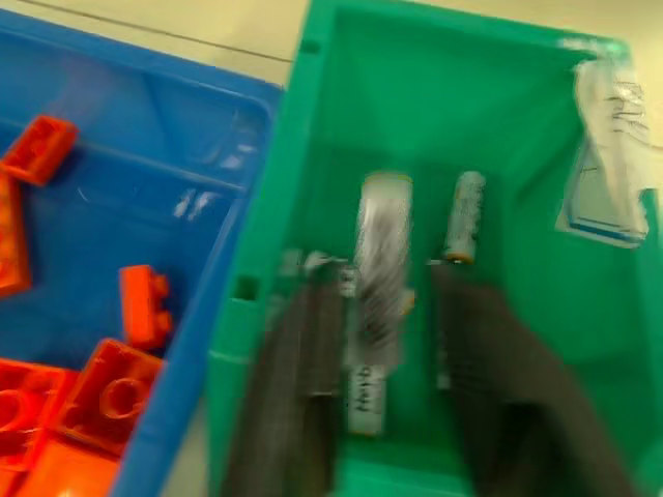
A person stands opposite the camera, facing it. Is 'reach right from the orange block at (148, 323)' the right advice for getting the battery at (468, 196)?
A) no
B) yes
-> A
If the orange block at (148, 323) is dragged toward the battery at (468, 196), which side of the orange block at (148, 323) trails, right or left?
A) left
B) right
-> A
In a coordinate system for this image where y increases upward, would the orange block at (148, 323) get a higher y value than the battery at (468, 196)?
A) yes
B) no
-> B
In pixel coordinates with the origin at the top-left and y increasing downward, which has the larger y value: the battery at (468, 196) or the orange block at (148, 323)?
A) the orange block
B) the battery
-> A
